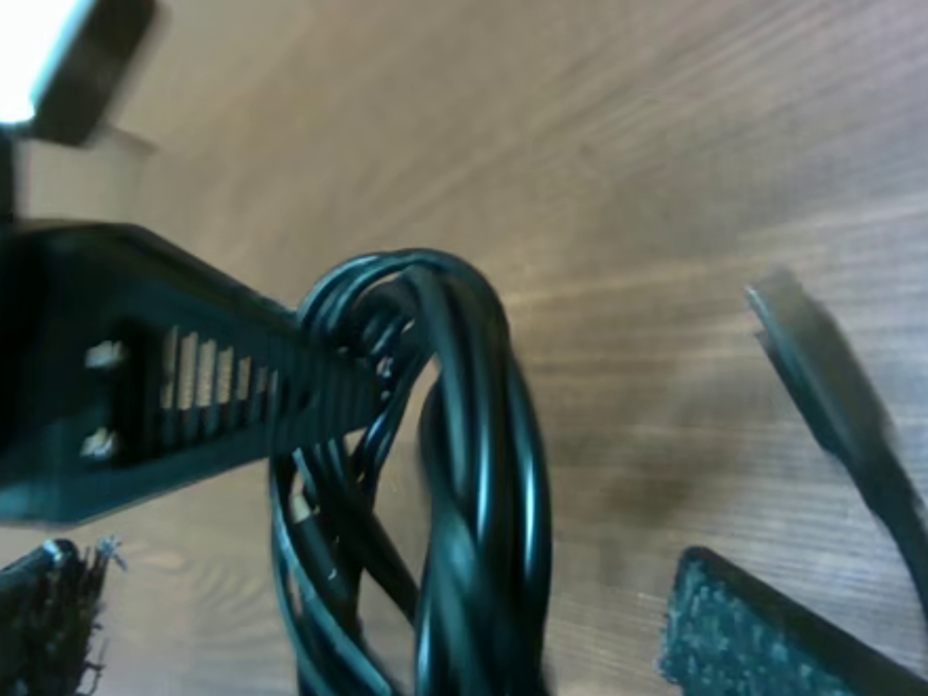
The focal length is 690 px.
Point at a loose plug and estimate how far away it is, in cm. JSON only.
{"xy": [809, 343], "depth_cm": 22.4}
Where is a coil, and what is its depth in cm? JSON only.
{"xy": [466, 459], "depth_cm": 10.2}
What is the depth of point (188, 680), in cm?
49.9
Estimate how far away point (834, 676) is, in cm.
6.0
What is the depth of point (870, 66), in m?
0.23
